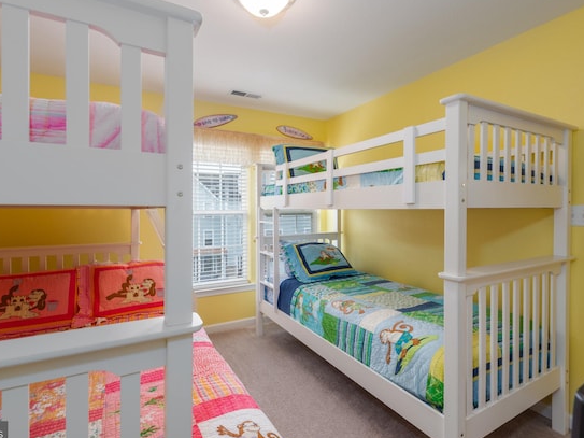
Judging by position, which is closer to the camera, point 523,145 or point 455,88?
point 523,145

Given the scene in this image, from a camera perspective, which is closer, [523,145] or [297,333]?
[523,145]

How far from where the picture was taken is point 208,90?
9.37 ft

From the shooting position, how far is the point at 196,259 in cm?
318

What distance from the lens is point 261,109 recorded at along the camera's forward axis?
337 cm

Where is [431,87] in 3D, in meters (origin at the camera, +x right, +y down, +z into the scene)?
(1.16, -1.10, 2.61)

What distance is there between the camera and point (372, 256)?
129 inches

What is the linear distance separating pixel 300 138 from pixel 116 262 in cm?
236

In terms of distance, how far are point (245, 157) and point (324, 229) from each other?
1.37 meters

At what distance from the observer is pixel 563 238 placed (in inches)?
74.2

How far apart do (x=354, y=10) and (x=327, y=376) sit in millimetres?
2486

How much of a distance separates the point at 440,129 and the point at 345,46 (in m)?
1.10

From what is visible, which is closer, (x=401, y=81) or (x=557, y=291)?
(x=557, y=291)

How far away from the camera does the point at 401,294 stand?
2.46 metres

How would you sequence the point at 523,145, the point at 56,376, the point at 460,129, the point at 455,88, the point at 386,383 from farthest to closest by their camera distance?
the point at 455,88
the point at 523,145
the point at 386,383
the point at 460,129
the point at 56,376

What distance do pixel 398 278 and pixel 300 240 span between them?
1044 mm

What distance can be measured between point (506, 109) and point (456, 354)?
113cm

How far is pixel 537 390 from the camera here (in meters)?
1.71

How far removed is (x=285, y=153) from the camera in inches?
110

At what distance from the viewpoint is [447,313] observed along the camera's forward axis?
138 centimetres

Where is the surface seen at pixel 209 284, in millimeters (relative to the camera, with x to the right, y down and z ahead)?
(-883, 692, 3204)

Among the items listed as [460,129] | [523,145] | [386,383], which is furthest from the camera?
[523,145]

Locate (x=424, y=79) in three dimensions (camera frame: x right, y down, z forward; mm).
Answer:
(1128, -1201, 2671)
